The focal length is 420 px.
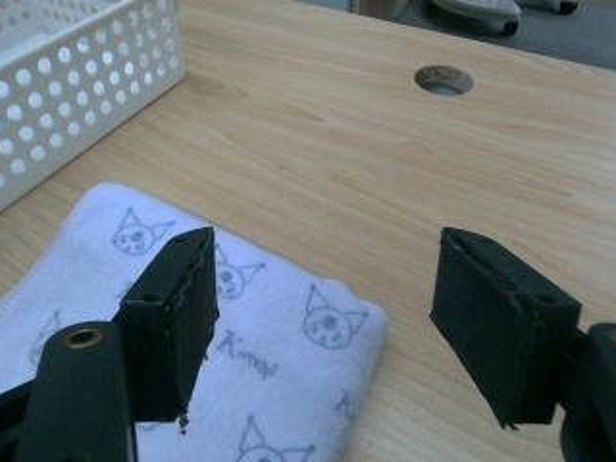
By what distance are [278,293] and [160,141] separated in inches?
7.12

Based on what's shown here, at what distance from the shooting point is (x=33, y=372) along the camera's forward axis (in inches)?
6.64

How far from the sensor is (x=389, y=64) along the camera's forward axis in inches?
14.92

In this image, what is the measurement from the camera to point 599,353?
0.063 metres

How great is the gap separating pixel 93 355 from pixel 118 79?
286mm

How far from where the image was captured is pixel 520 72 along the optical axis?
371 mm

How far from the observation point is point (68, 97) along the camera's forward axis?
26.4cm

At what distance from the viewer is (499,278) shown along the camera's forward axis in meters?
0.080

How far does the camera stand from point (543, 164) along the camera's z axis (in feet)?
0.958

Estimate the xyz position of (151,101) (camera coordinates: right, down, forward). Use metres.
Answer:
(-0.128, -0.106, 0.334)

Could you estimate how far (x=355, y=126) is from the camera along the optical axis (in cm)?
31.9

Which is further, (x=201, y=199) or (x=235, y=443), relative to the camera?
(x=201, y=199)

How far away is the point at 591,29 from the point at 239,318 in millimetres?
2020

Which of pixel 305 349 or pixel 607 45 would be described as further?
pixel 607 45

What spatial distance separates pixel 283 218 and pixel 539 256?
0.148 meters

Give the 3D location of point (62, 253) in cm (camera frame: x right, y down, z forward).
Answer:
(-12.1, 1.1, 20.0)

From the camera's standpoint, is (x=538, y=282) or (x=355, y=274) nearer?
(x=538, y=282)

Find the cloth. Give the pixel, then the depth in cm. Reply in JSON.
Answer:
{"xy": [268, 376], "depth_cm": 16.5}
